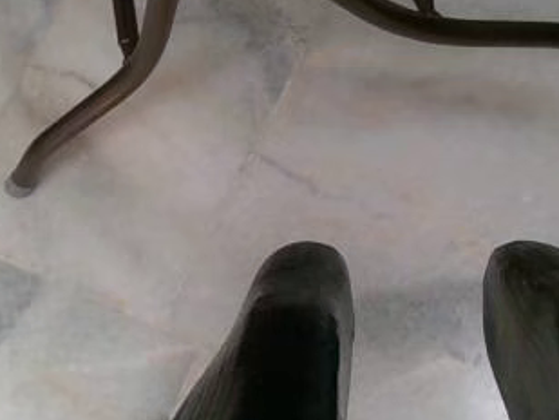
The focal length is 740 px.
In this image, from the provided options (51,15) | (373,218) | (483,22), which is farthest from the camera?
(51,15)

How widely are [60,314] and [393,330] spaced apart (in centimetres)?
33.2

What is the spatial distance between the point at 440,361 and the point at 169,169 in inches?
12.92

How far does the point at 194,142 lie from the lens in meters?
0.755

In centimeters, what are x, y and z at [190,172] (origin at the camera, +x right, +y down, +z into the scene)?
(-8.8, -3.7, 74.9)

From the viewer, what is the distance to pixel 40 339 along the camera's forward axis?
0.743 metres

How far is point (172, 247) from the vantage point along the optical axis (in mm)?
735

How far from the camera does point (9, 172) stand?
797 millimetres

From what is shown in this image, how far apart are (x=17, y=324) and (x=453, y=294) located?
1.425 feet

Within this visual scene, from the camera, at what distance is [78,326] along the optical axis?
73.8 cm

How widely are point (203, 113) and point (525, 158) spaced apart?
1.061 ft

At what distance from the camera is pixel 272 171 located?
731mm

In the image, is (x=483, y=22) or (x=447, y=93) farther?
(x=447, y=93)

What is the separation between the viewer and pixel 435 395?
2.137 feet

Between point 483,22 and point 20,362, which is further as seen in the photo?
point 20,362

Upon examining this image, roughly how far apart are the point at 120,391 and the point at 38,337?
0.343 feet

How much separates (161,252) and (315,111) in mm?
208

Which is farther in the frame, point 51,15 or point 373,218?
point 51,15

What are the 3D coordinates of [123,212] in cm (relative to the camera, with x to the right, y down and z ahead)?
(-15.7, 0.3, 75.5)

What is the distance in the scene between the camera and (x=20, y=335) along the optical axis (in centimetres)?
75.0

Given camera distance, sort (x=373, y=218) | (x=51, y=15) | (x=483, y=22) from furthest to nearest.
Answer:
(x=51, y=15)
(x=373, y=218)
(x=483, y=22)

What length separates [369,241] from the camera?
2.284 ft

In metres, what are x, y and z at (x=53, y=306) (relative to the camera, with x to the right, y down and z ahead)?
(-0.226, 0.098, 0.749)
